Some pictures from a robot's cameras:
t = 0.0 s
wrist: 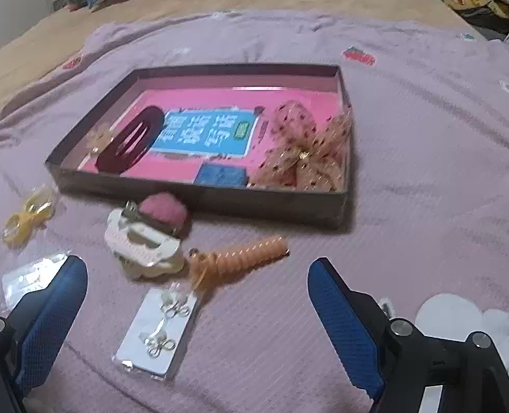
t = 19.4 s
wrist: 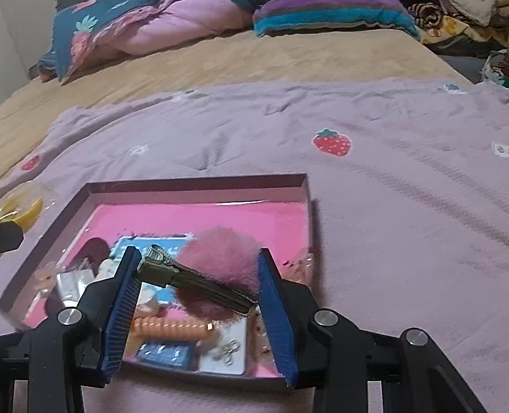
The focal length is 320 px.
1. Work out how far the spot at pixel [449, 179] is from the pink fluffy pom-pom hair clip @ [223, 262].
0.351 meters
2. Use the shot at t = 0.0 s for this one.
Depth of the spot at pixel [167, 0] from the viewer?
0.938 meters
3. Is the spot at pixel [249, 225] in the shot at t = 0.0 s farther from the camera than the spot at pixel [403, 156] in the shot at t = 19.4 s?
No
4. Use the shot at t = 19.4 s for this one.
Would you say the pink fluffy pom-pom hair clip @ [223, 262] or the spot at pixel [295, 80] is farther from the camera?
The spot at pixel [295, 80]
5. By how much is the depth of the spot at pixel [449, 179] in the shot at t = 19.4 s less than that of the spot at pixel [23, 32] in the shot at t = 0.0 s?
1.498 meters
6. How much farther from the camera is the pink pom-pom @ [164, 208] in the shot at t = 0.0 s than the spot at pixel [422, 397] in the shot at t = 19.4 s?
0.194 meters
